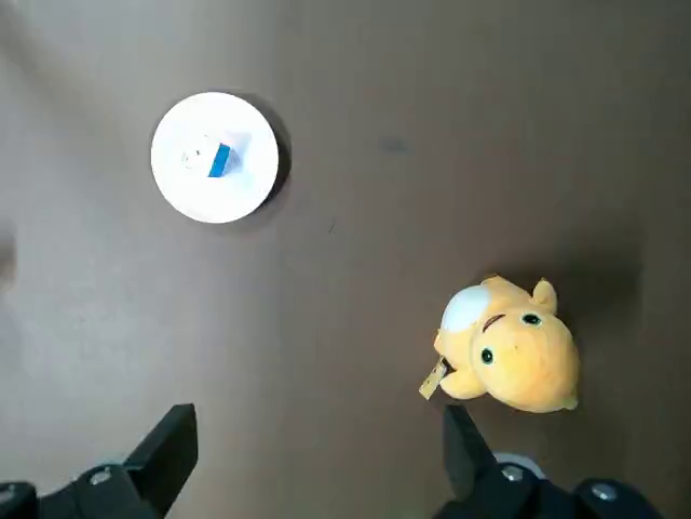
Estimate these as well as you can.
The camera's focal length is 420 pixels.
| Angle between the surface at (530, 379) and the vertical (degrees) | 72 |
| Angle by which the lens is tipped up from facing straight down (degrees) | 5 |
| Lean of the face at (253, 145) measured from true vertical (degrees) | 79 |
